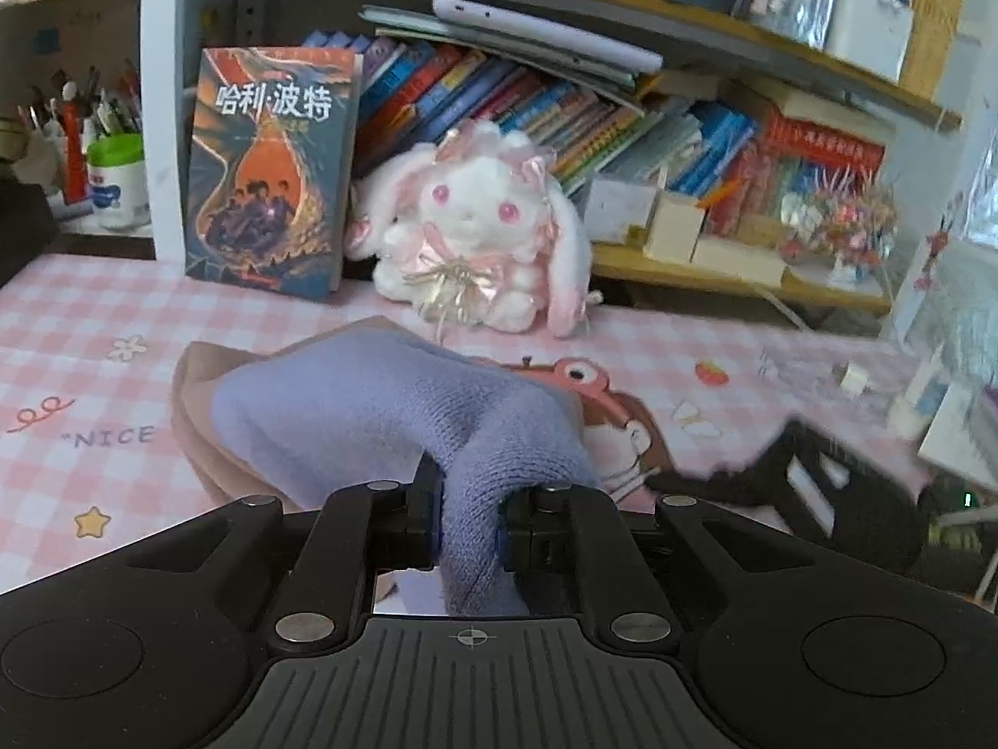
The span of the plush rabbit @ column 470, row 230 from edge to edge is 0.221 meters.
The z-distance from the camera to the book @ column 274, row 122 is 0.484 meters.
